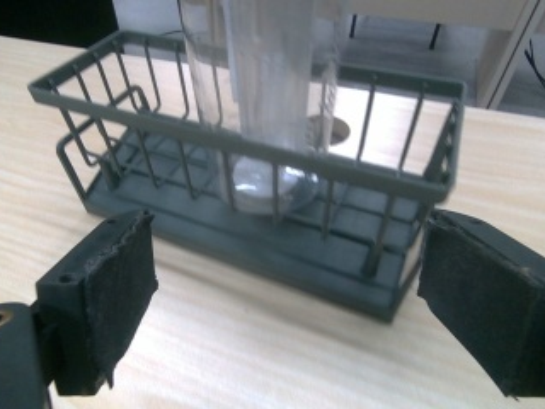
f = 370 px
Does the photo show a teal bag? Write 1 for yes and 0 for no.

0

